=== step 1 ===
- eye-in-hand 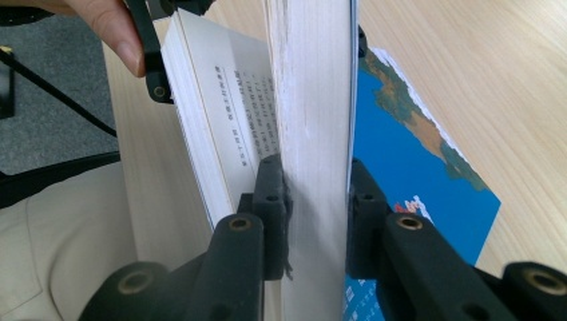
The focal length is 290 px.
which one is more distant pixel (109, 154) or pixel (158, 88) Pixel (109, 154)
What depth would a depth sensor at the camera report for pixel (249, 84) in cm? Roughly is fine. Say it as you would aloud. Fifteen centimetres
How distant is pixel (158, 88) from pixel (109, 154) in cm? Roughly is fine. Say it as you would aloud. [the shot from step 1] Thirty-four centimetres
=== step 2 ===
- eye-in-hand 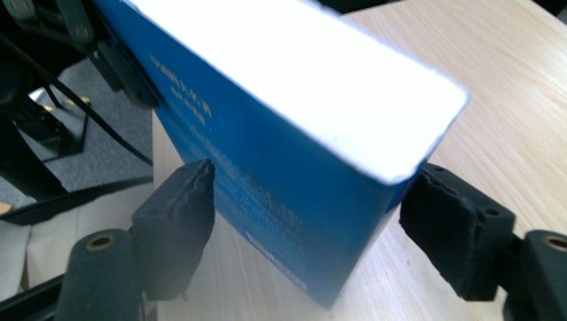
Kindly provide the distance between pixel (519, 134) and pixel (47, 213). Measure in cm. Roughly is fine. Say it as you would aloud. Seventy centimetres
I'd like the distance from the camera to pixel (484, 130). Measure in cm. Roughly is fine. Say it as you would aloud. Thirty-three centimetres
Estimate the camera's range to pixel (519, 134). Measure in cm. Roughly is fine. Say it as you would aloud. Thirty-three centimetres
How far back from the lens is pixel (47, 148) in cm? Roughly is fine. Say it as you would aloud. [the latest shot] One hundred twenty-eight centimetres
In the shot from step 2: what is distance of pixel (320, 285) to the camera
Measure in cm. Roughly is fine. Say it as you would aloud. Nineteen centimetres
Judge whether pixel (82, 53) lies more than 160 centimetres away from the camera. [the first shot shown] No
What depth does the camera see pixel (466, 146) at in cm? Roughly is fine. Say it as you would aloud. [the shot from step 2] Thirty-three centimetres
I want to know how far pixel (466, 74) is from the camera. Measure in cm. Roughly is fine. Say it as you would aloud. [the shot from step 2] Thirty-eight centimetres
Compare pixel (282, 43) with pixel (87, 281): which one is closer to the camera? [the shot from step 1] Pixel (282, 43)
